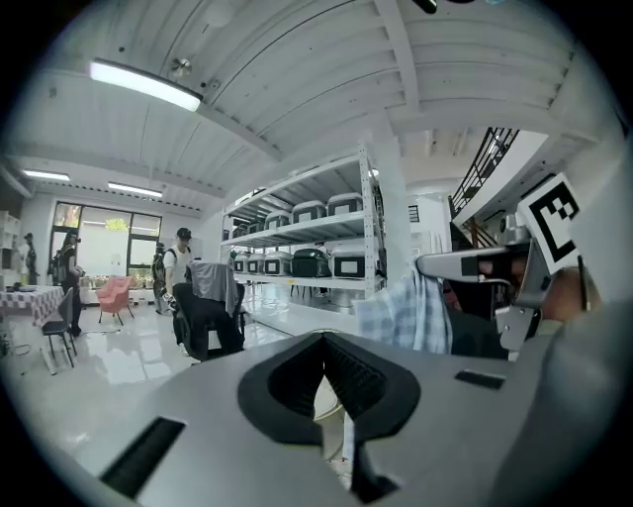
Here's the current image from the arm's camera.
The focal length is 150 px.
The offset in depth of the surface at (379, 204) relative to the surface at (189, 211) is -2.2 metres.
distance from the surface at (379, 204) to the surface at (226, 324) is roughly 1.6 metres
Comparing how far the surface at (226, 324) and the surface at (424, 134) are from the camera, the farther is the surface at (424, 134).
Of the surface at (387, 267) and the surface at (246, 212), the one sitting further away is the surface at (246, 212).
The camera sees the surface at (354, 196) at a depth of 1.0 metres.
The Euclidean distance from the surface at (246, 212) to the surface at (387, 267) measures 1.8 metres.
